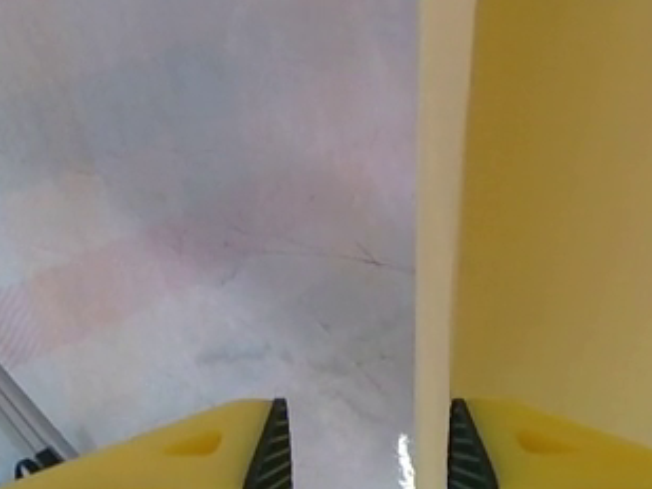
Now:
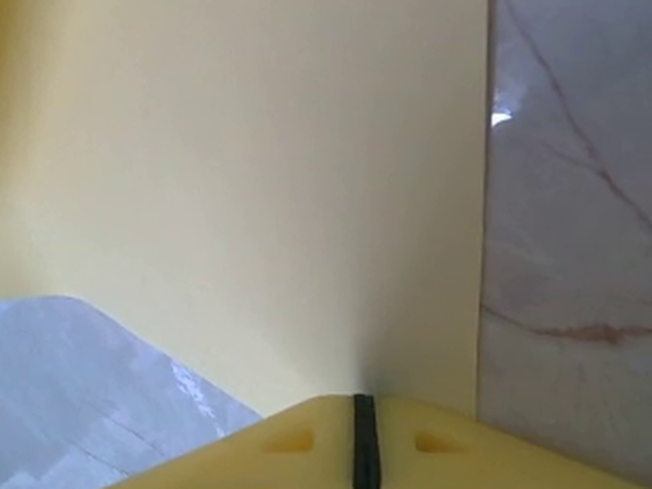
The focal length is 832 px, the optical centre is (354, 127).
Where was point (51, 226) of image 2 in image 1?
hidden
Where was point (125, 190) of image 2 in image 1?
hidden
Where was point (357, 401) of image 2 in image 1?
on the gripper
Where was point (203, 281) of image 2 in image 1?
out of view
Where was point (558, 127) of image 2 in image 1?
out of view
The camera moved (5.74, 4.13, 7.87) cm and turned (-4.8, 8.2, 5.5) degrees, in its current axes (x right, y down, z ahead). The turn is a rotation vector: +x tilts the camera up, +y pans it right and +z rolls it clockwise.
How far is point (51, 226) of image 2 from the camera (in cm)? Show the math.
Same point in image 1: hidden, so can't triangulate
Depth ≈ 12.1 cm
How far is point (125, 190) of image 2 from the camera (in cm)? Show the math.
Same point in image 1: hidden, so can't triangulate
Depth ≈ 10.3 cm
